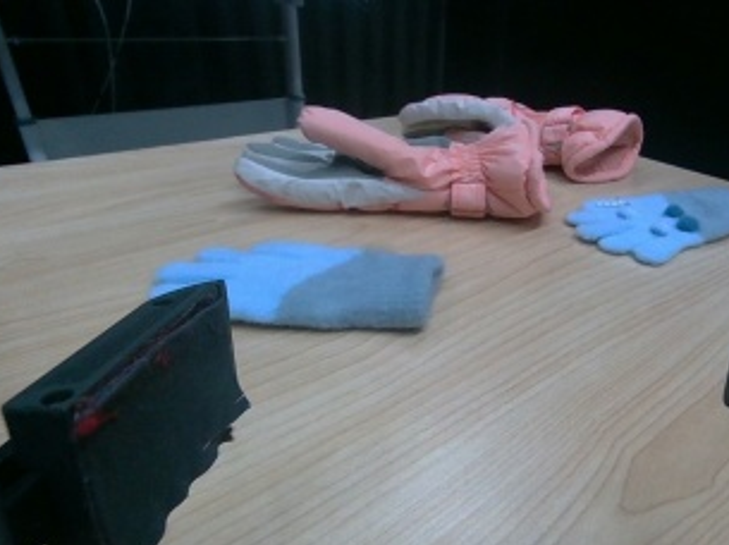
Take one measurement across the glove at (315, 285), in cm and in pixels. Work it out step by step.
True size ≈ 13.7 cm
Edge pixels: (157, 275), (434, 294)
Size in the image = √((434 - 157)² + (294 - 275)²) = 278 px
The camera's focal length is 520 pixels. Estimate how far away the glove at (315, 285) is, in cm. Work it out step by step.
Depth = focal length · true size / size in the image = 520 · 13.7 / 278 = 25.6 cm
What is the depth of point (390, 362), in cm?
21.2
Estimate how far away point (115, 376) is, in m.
0.063
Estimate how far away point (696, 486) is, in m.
0.164
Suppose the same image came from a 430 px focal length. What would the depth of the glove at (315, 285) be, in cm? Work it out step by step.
Depth = focal length · true size / size in the image = 430 · 13.7 / 278 = 21.2 cm
